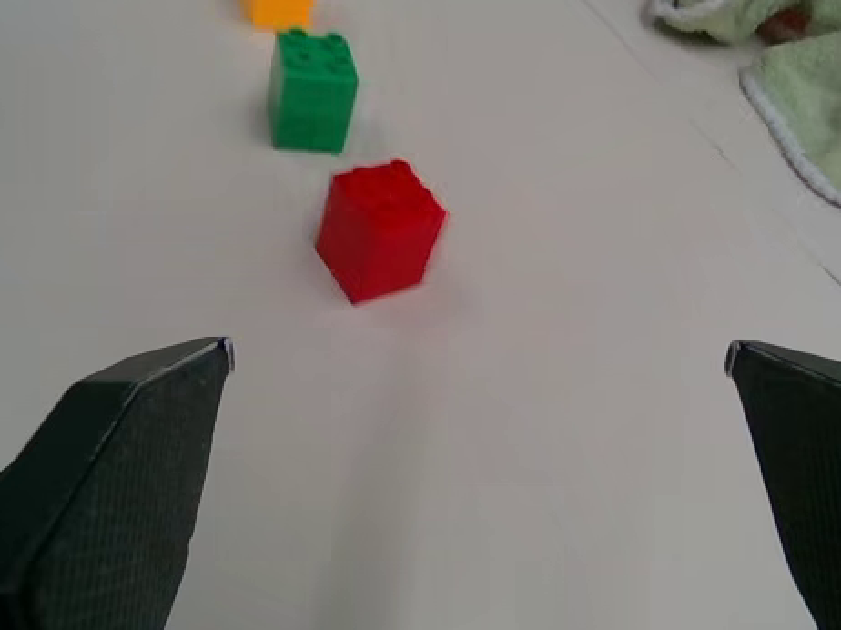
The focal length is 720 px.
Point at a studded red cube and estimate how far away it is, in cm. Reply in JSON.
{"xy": [381, 217], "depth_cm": 24.0}
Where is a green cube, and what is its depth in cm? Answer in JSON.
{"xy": [312, 75], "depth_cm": 28.2}
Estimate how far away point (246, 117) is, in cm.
31.2
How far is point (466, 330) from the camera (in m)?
0.269
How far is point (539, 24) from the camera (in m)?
0.451
